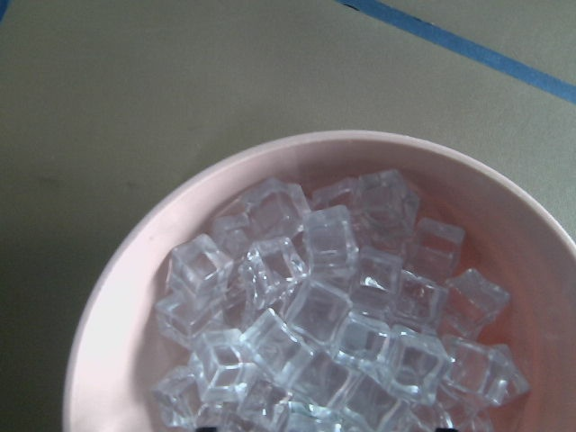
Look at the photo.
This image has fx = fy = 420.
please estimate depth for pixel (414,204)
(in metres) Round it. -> ~0.19 metres.
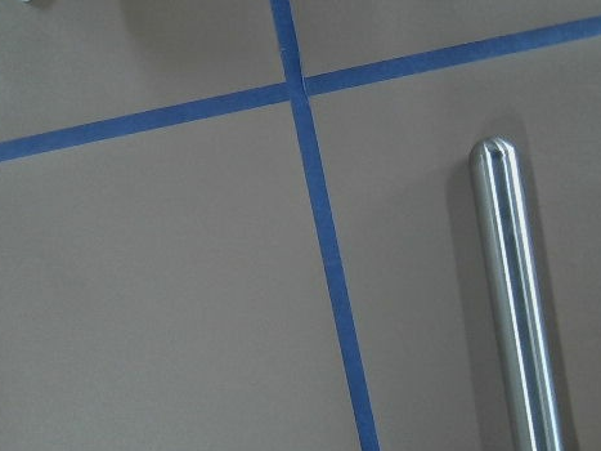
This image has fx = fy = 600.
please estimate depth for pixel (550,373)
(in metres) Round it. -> ~0.31 metres.
